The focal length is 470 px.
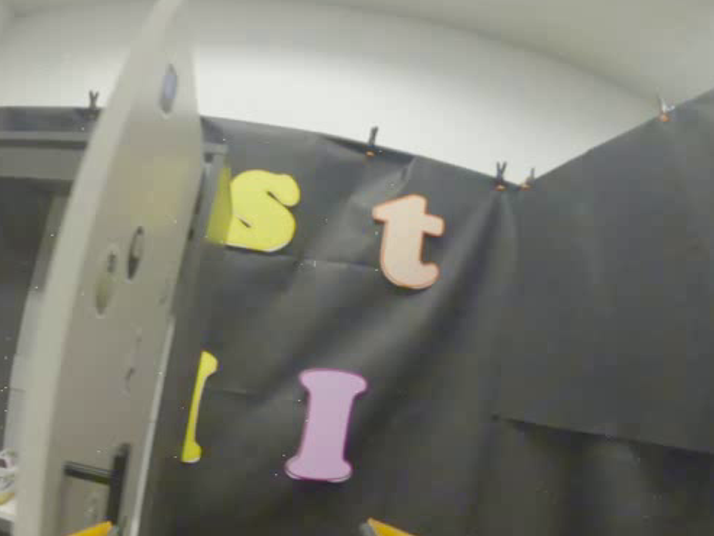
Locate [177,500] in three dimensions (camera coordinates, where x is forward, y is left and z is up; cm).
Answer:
(95.0, 41.6, -63.8)

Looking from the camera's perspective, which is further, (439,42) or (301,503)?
(439,42)

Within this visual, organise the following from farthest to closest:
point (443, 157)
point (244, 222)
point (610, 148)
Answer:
point (443, 157), point (244, 222), point (610, 148)

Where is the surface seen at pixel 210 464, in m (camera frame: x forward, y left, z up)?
(0.992, 0.335, -0.530)

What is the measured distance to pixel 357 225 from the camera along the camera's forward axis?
1.195m

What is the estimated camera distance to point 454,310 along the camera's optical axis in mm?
1166

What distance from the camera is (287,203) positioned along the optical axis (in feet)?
3.886

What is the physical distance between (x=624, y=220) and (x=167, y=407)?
0.948 metres

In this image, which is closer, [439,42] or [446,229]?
[446,229]

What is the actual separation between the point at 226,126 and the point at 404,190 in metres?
0.516

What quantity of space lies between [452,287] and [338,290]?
28.6 centimetres

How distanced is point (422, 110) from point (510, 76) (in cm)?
51.3

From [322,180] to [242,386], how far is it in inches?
24.82

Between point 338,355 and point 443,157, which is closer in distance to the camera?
point 338,355

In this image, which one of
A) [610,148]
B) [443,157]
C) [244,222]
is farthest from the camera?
[443,157]

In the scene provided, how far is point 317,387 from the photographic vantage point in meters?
1.076

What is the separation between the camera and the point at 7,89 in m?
1.408

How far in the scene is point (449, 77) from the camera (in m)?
1.646

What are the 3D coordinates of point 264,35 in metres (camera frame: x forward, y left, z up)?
(1.587, 0.273, 1.030)

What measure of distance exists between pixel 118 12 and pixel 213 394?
74.00 inches

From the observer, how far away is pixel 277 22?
1.619m

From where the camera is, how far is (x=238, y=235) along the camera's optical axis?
45.20 inches

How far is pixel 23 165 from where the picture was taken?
56.6 cm
